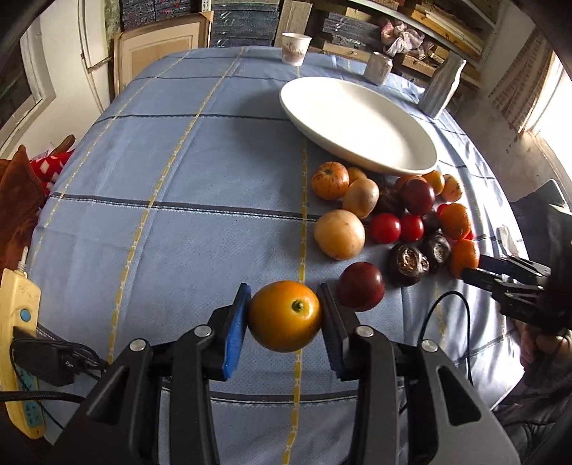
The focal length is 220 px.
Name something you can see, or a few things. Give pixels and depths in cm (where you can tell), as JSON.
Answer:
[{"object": "dark red plum", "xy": [361, 290], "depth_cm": 15.1}, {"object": "yellow-orange fruit", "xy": [285, 316], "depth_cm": 9.1}, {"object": "yellow power strip", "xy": [9, 319]}]

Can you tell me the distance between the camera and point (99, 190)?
189mm

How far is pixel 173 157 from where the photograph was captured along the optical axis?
227 mm

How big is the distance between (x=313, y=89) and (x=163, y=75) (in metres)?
0.333

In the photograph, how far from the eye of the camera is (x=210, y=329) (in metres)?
0.077

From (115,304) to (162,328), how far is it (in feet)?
0.169

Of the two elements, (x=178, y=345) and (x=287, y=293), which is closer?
(x=178, y=345)

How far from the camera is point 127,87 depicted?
0.965ft

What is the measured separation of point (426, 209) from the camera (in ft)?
0.621

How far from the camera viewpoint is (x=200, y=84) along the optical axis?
1.055 feet

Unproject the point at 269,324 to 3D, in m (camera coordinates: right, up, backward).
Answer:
(-0.006, -0.039, -0.090)

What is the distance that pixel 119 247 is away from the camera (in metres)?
0.168

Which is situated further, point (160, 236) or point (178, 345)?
point (160, 236)

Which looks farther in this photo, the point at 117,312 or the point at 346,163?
the point at 346,163

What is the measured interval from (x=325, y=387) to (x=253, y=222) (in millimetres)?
157

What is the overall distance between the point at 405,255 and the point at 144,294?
236 mm

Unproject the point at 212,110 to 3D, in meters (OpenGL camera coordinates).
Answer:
(-0.106, 0.189, -0.281)

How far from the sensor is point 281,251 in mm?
191
